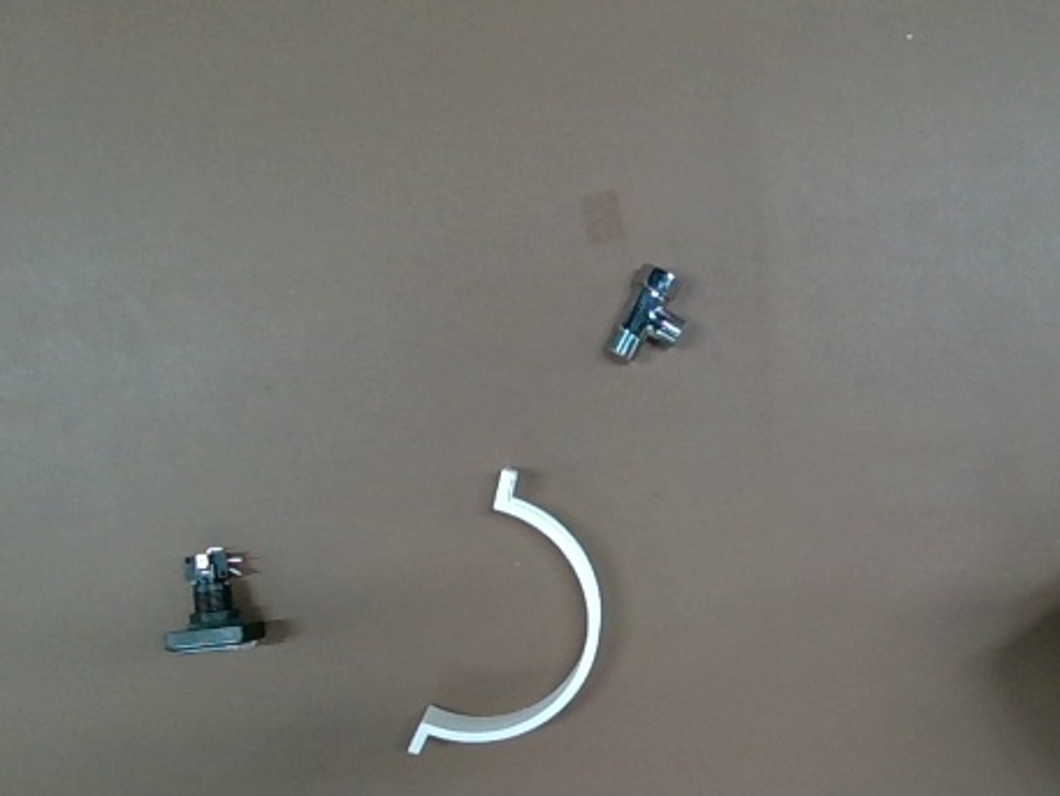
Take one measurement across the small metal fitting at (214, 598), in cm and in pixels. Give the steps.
Real size ≈ 6.5 cm
Endpoints: (214, 548), (214, 650)
Size in the image = 650 - 548 = 102 px
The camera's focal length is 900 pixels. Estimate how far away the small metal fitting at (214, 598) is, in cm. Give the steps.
Distance from the camera = focal length · real size / size in the image = 900 · 6.5 / 102 = 57.4 cm
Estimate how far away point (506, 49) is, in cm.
53.6
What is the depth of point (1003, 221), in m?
0.555
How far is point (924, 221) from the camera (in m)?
0.555
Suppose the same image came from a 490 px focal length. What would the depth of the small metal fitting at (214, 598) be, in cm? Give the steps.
Distance from the camera = focal length · real size / size in the image = 490 · 6.5 / 102 = 31.2 cm
